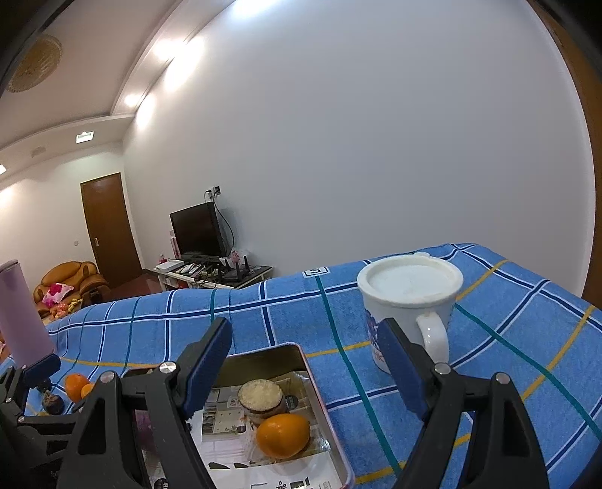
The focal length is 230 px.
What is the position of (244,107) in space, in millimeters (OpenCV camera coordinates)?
(-412, -1055, 1316)

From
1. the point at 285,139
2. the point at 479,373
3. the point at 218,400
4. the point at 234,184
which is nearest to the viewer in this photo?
the point at 479,373

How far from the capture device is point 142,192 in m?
2.768

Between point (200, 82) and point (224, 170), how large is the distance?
94.9 cm

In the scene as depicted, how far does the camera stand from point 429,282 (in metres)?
0.180

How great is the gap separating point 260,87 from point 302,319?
5.056ft

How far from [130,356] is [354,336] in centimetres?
32.6

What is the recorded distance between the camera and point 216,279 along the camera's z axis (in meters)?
1.500

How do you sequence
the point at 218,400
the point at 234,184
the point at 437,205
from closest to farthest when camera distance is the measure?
1. the point at 218,400
2. the point at 437,205
3. the point at 234,184

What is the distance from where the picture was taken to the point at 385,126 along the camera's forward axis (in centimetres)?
91.7

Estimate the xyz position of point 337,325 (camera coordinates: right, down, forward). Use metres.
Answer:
(0.042, 0.082, 0.274)

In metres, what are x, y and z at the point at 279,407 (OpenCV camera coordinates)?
(-0.019, 0.115, 0.153)

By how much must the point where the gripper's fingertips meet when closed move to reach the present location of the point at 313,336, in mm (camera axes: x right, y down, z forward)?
(11, 57, 141)

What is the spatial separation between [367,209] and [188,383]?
116.0cm

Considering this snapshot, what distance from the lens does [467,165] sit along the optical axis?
30.01 inches

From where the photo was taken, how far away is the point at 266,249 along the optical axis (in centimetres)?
161.4

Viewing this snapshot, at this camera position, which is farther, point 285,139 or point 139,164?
point 139,164

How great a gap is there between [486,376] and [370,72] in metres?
1.251

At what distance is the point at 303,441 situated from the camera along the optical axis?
0.416 ft

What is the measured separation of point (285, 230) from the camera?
1473mm

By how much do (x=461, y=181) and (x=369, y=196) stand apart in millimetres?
467

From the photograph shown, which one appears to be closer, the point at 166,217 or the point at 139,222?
the point at 166,217

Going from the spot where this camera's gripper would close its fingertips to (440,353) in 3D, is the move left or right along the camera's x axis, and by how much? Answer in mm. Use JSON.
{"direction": "right", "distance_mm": 97}

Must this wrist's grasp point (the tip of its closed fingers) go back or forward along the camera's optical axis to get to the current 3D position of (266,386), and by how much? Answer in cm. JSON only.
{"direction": "forward", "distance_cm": 4.2}

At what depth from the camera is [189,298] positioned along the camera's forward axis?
31.4 centimetres

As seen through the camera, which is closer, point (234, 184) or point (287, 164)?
point (287, 164)

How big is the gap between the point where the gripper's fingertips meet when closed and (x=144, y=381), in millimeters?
91
